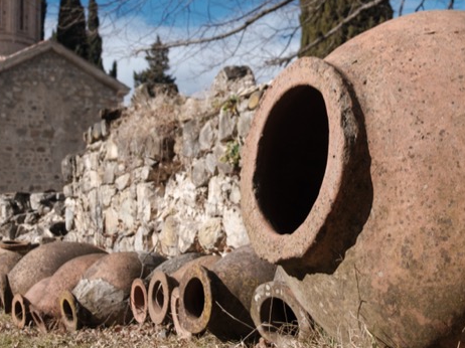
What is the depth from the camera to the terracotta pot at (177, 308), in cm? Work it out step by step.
Opposite edges: (173, 288), (187, 340)
Actual size parallel to the image plane ≈ 31.5 cm
Size in the image = √((187 - 173)² + (340 - 288)²) = 54 px
Focal length ≈ 830 px
Distance from the camera = focal length · actual size / size in the image = 830 · 31.5 / 54 = 484.2 cm
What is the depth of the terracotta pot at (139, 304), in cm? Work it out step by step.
Opposite edges: (139, 277), (139, 324)
Actual size parallel to the image plane ≈ 30.7 cm
Size in the image = 324 - 277 = 47 px
Distance from the camera = focal length · actual size / size in the image = 830 · 30.7 / 47 = 542.1 cm
